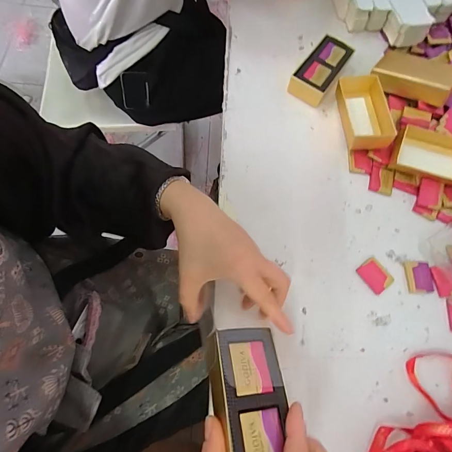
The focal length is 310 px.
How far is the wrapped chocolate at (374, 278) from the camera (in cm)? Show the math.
Opposite edges: (362, 262), (386, 288)
True size ≈ 4.4 cm
Size in pixels = sqrt((386 - 362)^2 + (288 - 262)^2) = 35 px
Distance = focal length * true size / size in pixels = 310 * 4.4 / 35 = 39.0 cm
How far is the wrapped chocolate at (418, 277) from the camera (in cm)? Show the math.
Opposite edges: (418, 261), (418, 293)
True size ≈ 4.1 cm
Size in pixels = 293 - 261 = 32 px
Distance = focal length * true size / size in pixels = 310 * 4.1 / 32 = 39.7 cm
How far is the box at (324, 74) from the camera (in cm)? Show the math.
Opposite edges: (338, 40), (299, 99)
True size ≈ 11.2 cm
Size in pixels = sqrt((338 - 299)^2 + (99 - 40)^2) = 71 px
Distance = focal length * true size / size in pixels = 310 * 11.2 / 71 = 48.9 cm
